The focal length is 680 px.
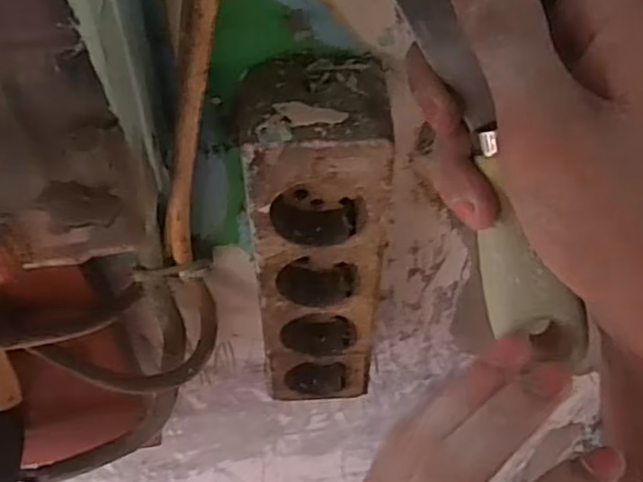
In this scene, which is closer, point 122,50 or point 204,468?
point 122,50

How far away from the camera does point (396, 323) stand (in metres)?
0.411

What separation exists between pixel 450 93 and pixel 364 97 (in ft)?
0.142

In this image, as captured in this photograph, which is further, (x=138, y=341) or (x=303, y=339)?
(x=138, y=341)

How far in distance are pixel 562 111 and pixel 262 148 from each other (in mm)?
101

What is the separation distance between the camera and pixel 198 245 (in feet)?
1.067

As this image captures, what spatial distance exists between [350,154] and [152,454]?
1.221 feet

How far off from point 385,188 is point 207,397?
0.854 feet

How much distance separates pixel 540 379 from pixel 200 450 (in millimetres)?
374

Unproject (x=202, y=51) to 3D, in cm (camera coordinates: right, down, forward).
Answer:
(-3.7, -5.8, 20.9)

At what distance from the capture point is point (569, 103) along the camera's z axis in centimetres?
17.6

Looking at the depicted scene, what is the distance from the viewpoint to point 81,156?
0.180 metres

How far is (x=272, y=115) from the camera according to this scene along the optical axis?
0.773 ft

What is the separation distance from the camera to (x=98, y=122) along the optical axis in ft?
0.603

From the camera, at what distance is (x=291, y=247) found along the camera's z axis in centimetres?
27.7

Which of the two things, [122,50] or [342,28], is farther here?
[342,28]

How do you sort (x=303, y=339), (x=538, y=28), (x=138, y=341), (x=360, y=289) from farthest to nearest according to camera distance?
1. (x=138, y=341)
2. (x=303, y=339)
3. (x=360, y=289)
4. (x=538, y=28)

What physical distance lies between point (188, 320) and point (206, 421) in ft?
0.526

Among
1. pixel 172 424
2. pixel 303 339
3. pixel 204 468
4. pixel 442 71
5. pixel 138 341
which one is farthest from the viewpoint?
pixel 204 468

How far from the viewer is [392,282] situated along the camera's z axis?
1.240ft

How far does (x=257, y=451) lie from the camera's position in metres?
0.532

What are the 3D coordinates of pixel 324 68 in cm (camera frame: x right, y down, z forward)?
(0.1, -6.5, 25.3)

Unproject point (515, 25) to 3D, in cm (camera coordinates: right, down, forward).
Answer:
(5.3, -5.8, 18.3)
